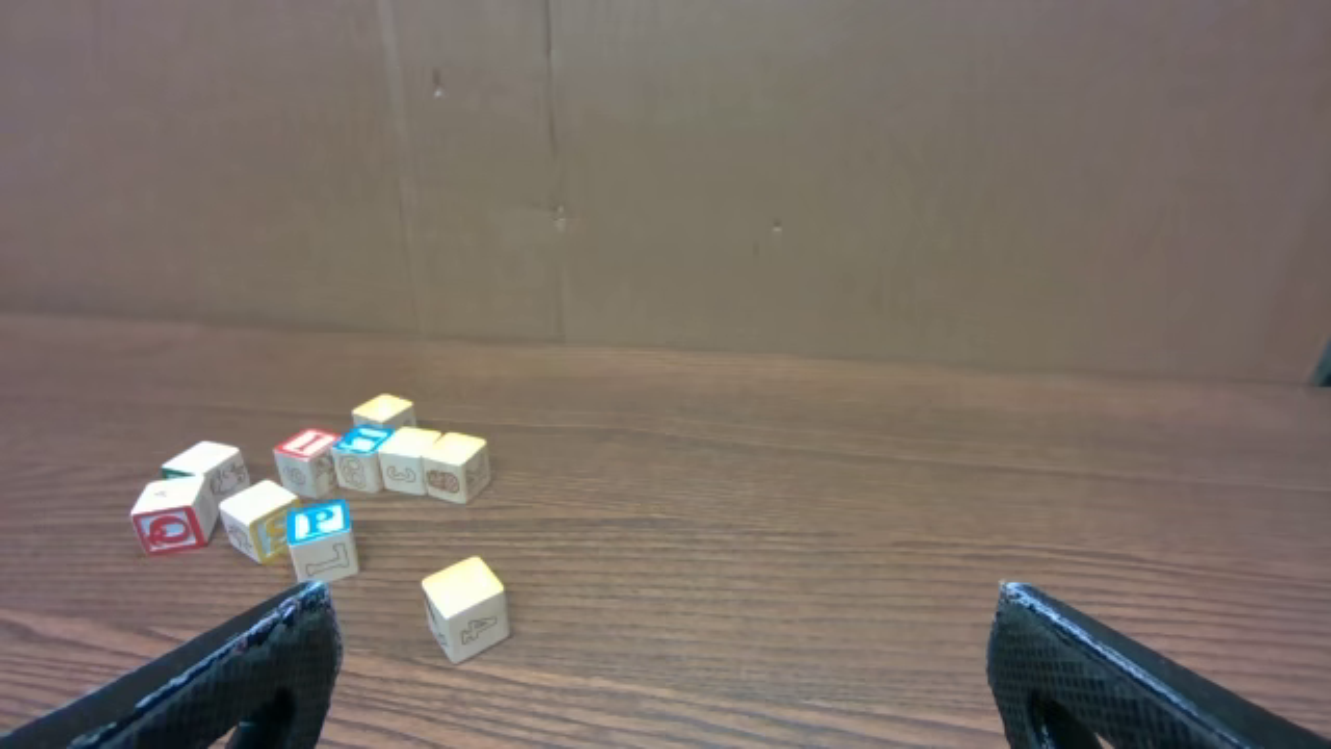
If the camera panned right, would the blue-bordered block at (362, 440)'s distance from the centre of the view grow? yes
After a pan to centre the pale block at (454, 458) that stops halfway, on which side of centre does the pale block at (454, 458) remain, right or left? left
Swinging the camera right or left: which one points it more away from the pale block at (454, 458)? right
